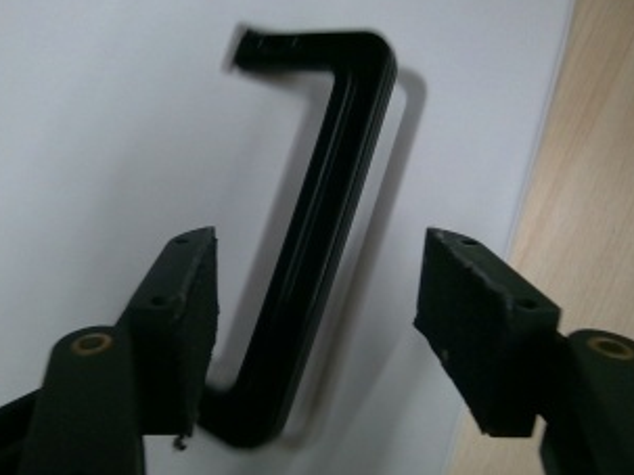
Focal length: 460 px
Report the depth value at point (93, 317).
I'd say 12.1 centimetres.
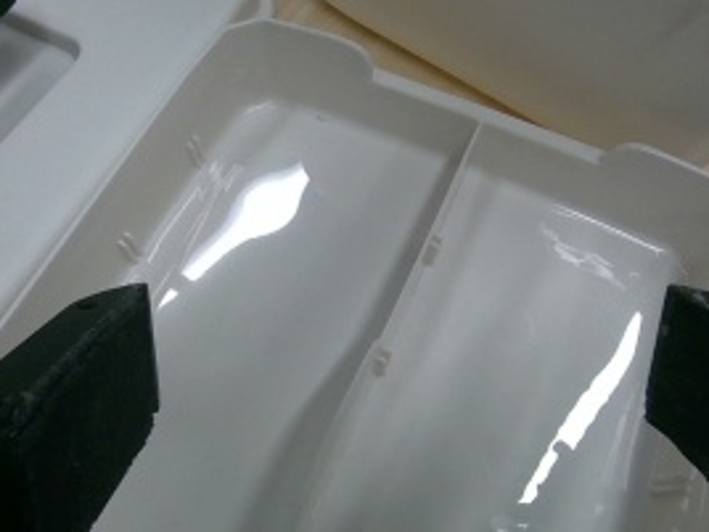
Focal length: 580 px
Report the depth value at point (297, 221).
I'd say 18.5 centimetres.
